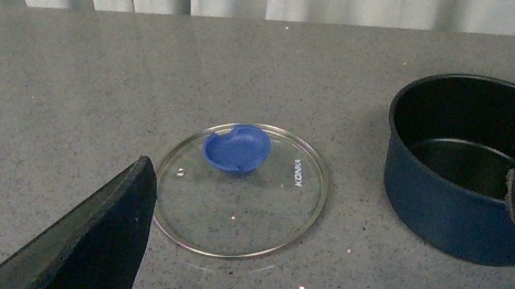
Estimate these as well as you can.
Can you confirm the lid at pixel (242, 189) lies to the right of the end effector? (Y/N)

N

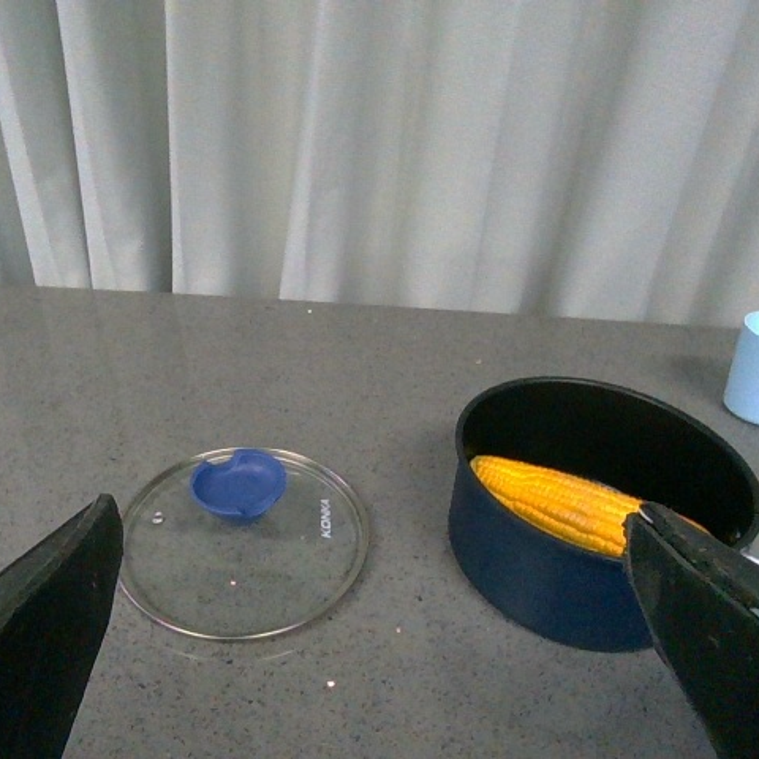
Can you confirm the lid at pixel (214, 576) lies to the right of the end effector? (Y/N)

N

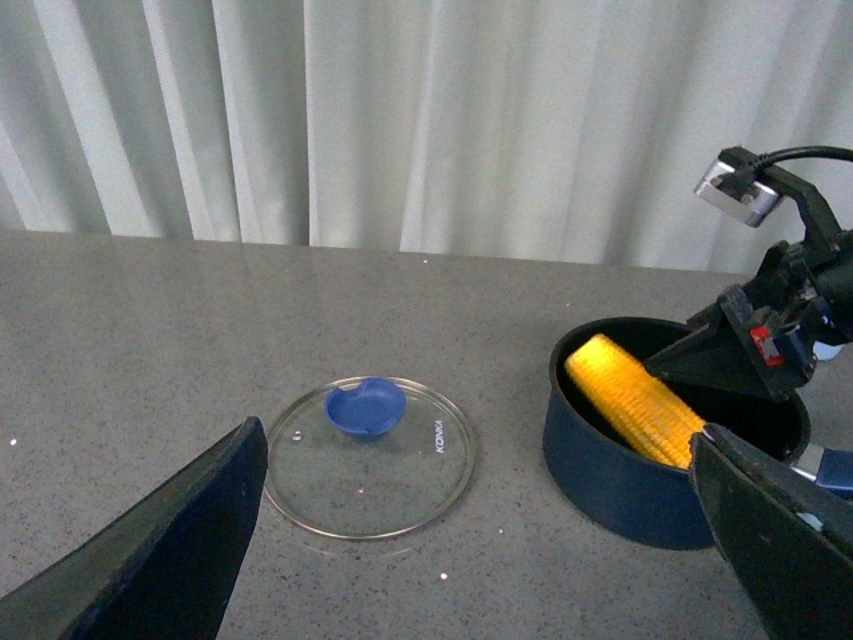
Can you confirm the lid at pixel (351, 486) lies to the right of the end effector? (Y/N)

N

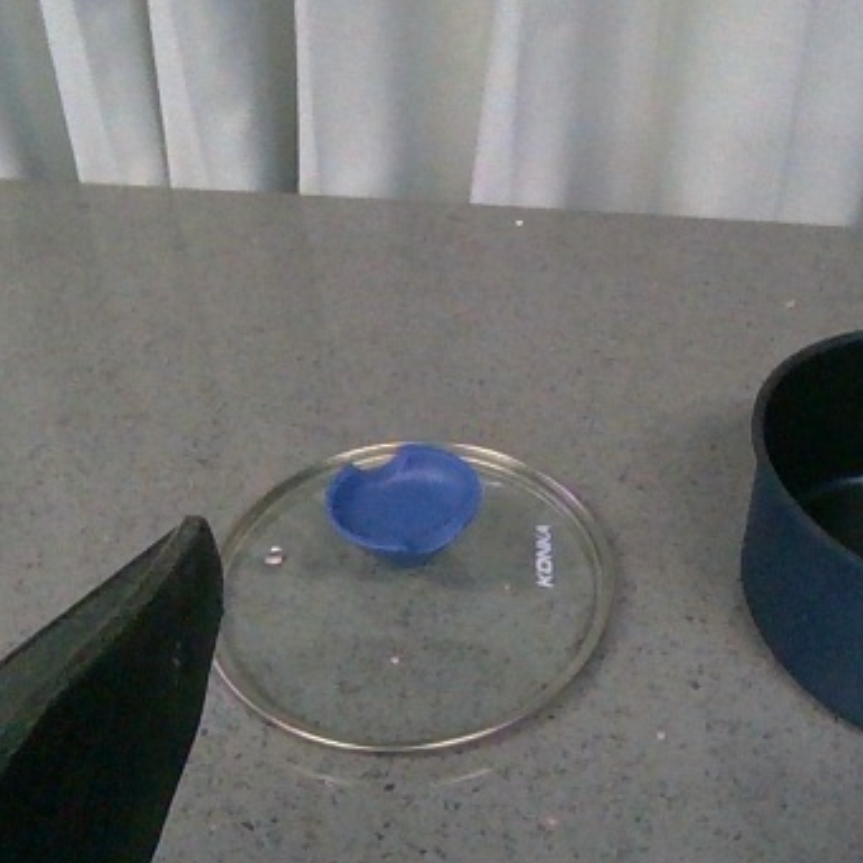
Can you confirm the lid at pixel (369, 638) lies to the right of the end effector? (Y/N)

N

